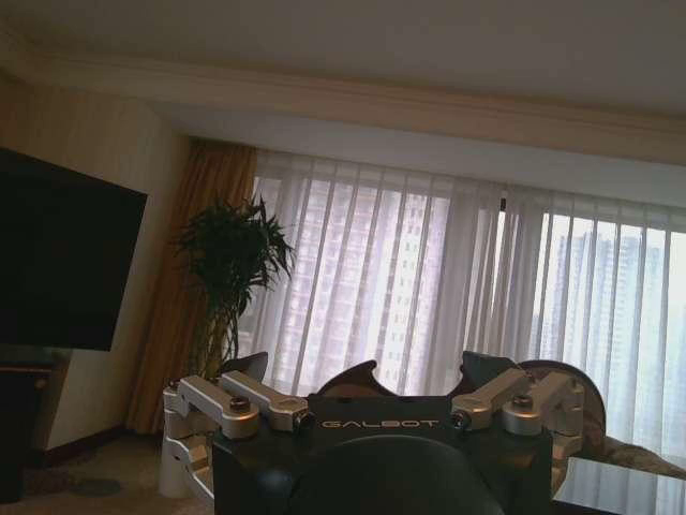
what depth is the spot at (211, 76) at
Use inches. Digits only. 100.2
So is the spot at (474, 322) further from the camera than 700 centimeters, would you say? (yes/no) No.
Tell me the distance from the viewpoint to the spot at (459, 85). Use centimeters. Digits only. 232.1
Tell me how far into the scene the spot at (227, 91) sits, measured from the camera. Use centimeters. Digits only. 254.2
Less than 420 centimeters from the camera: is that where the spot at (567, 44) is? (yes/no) Yes.
